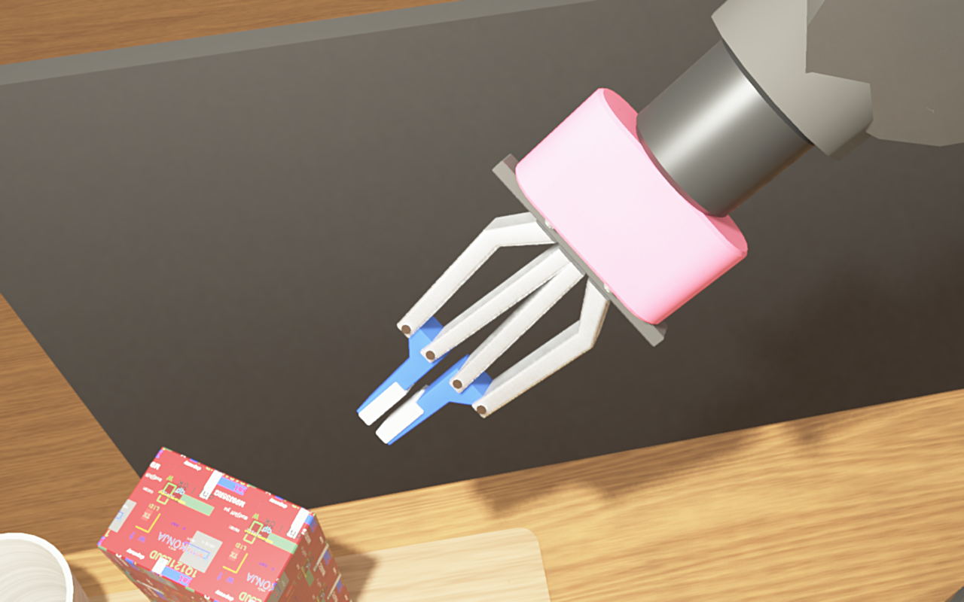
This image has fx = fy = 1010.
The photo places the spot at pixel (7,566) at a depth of 586 millimeters.
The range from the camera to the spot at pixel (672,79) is 817 millimeters.
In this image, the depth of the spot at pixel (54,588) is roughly 615 millimeters.
